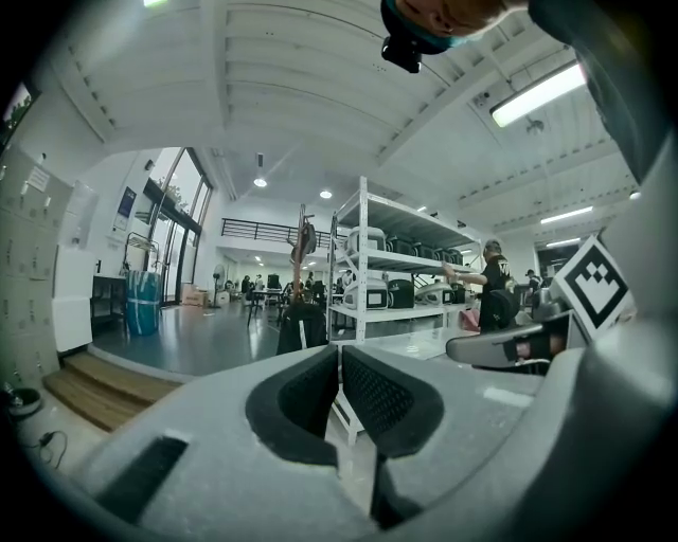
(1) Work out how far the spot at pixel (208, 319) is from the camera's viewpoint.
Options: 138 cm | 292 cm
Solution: 292 cm
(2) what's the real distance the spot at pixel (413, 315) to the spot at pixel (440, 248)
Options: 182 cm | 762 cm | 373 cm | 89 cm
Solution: 89 cm
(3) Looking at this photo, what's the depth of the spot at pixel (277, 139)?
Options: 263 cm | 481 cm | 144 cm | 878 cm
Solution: 144 cm
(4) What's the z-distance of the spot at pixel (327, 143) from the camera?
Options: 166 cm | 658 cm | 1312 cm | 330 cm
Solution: 166 cm
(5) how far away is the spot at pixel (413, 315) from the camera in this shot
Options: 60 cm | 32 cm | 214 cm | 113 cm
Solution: 113 cm
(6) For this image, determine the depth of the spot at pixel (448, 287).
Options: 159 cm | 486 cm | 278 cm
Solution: 159 cm
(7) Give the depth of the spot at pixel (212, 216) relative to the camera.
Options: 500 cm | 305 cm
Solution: 500 cm
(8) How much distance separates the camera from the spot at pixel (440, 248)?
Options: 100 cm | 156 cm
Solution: 156 cm
